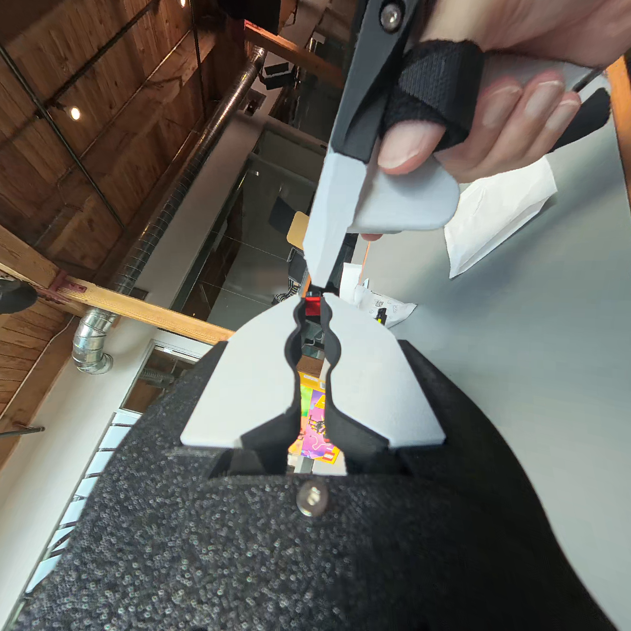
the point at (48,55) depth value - 2.244m
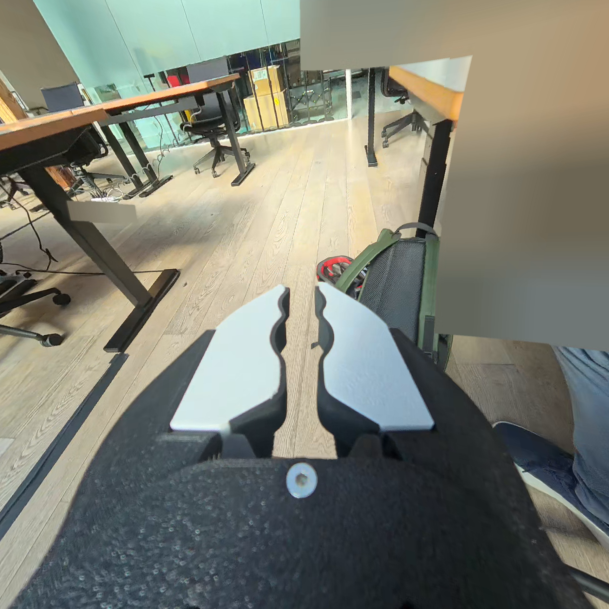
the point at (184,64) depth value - 3.488m
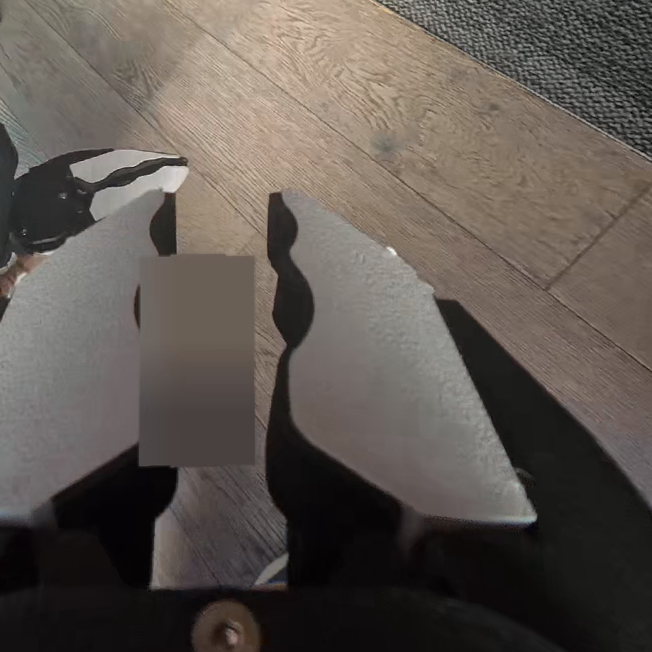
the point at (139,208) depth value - 0.109m
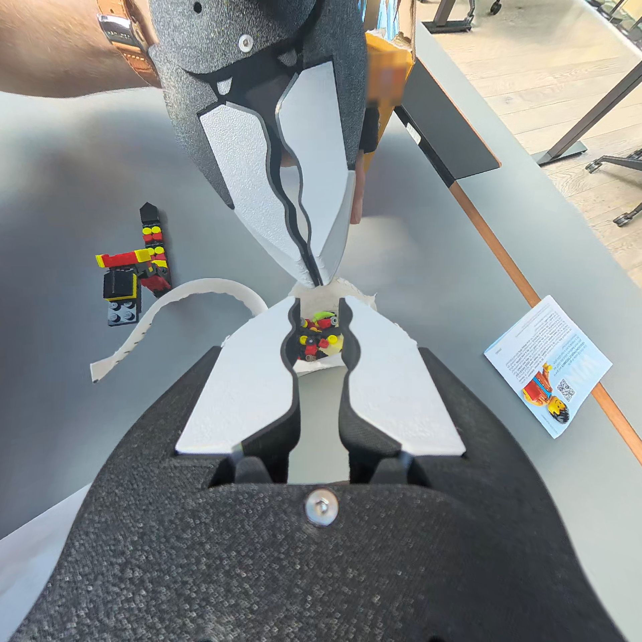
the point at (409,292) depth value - 0.302m
